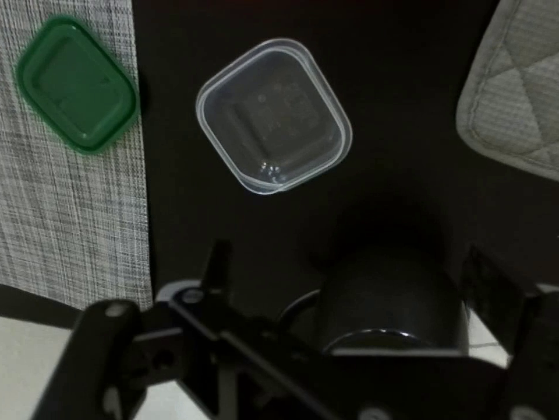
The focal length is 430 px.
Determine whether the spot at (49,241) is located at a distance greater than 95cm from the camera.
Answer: No.
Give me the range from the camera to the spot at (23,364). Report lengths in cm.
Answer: It's 45.1cm away.
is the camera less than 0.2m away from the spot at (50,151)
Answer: No.
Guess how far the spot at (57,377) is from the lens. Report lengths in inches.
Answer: That's 3.3in.
